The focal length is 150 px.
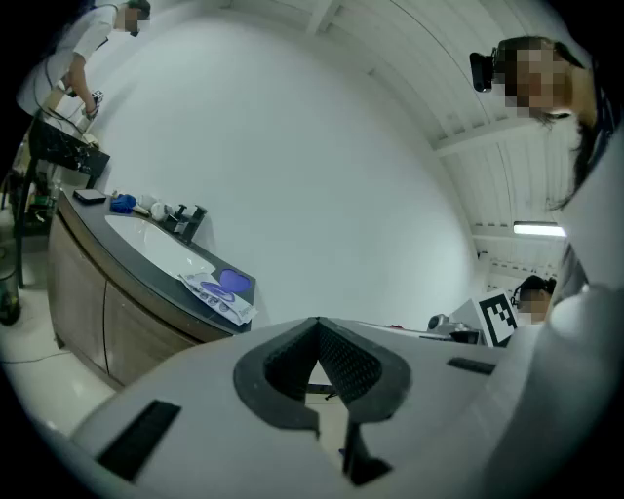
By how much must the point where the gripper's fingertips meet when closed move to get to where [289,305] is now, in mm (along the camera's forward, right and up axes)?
(731, -153, -289)

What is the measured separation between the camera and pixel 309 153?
0.793 meters

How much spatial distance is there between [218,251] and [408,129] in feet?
6.369

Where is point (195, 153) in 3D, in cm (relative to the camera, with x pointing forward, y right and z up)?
(57.4, -62.5, 50.6)

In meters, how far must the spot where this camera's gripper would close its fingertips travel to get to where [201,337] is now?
0.354

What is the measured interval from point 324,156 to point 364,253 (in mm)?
696

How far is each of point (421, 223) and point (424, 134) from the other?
1.122m

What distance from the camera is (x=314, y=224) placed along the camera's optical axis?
2.779ft

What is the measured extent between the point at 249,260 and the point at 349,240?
2.040ft

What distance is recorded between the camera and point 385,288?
1.111 meters

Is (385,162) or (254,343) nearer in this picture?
(254,343)

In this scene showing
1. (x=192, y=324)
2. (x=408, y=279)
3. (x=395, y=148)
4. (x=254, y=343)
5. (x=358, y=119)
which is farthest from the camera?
(x=408, y=279)

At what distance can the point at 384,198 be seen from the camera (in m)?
1.017

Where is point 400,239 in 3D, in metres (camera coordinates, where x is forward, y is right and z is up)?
(1.113, 0.719, 0.077)

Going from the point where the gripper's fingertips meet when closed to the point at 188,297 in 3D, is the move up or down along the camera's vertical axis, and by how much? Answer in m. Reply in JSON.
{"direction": "down", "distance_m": 0.070}

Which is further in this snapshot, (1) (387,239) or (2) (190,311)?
(1) (387,239)

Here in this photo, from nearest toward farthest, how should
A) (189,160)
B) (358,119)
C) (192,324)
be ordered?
(192,324)
(189,160)
(358,119)

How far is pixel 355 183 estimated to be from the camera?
36.19 inches

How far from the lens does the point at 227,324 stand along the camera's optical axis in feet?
1.004

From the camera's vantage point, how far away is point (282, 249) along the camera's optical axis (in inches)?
31.37

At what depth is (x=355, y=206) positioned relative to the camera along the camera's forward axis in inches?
36.76

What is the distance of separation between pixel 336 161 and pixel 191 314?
1022 mm

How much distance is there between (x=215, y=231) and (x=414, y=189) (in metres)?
1.573

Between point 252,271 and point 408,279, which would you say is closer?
point 252,271

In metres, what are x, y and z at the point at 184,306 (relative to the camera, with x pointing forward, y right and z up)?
(0.260, -0.294, -0.133)

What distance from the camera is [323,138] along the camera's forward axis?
2.662 feet

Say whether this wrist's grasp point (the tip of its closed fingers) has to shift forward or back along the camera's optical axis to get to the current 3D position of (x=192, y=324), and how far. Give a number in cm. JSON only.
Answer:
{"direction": "forward", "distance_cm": 14.9}
